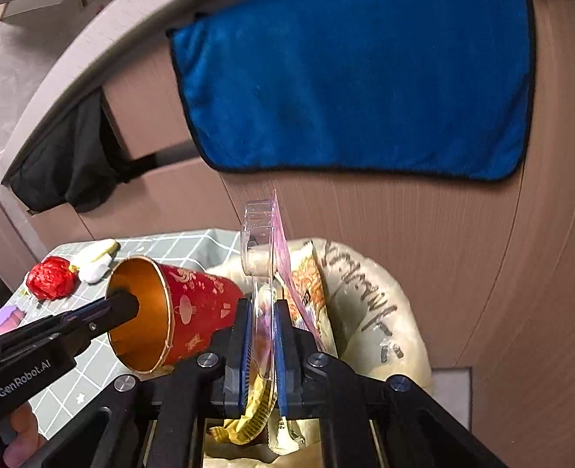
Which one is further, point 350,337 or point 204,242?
point 204,242

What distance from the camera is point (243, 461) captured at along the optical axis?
11.8cm

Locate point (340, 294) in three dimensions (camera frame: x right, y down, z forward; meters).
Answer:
(0.044, 0.050, 0.216)

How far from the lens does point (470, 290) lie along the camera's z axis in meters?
0.316

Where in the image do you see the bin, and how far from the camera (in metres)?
[377, 291], 0.195 metres

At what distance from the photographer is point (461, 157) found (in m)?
0.217

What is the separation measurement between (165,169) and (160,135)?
5.2 cm

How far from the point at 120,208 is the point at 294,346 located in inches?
17.85

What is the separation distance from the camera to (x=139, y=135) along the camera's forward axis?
31.0cm

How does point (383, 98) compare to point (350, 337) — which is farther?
point (383, 98)

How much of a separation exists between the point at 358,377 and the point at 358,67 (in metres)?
0.228

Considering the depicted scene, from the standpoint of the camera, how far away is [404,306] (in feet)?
0.588

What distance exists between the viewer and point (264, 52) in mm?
208

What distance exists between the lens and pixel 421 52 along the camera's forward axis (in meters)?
0.171

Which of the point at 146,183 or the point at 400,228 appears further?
the point at 146,183

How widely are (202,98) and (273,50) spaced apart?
91 millimetres

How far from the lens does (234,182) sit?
0.320 metres

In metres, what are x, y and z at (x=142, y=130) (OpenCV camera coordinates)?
(-0.189, -0.139, 0.303)
